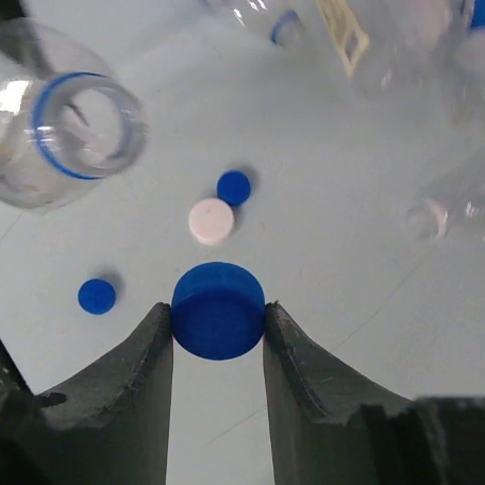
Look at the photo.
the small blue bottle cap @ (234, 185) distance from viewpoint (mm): 404
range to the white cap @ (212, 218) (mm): 397
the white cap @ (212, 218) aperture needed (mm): 39
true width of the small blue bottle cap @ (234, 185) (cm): 3.0
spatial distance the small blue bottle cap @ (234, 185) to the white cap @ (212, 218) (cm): 3.6
